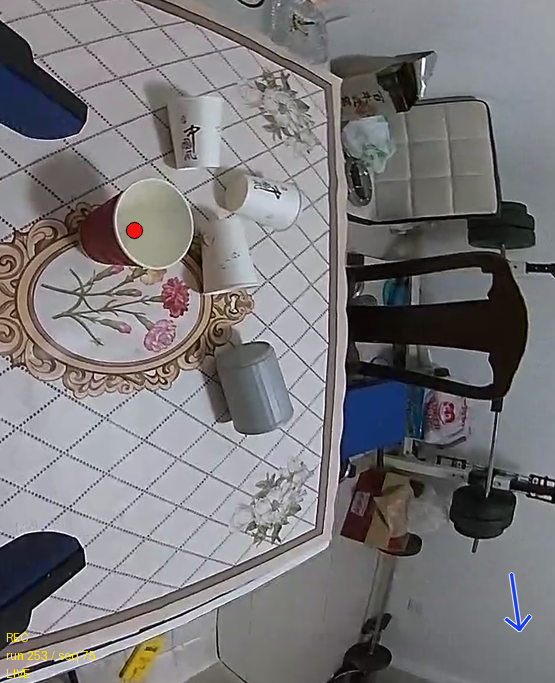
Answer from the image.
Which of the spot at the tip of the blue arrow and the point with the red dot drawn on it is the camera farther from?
the spot at the tip of the blue arrow
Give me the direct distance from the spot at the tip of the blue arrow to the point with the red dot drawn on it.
297.6 cm
